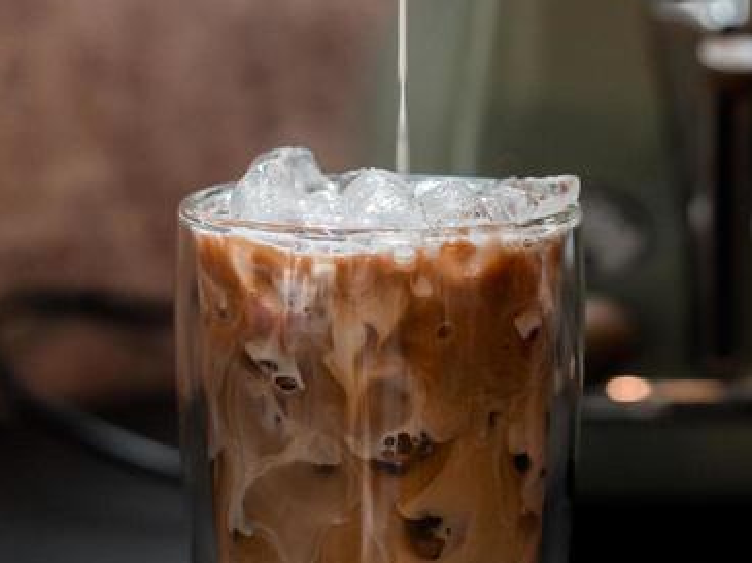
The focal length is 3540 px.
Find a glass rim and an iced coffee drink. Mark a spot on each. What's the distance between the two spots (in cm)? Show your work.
Glass rim: at (371, 229), depth ≈ 65.4 cm
Iced coffee drink: at (376, 473), depth ≈ 65.8 cm
Difference in the image plane ≈ 4.5 cm
Depth difference = 65.8 − 65.4 = 0.4 cm
Total distance = √(difference in the image plane² + depth difference²) = √(4.5² + 0.4²) = 4.5 cm
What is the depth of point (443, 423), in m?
0.659
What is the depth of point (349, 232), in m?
0.653
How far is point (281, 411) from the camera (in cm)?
66.3
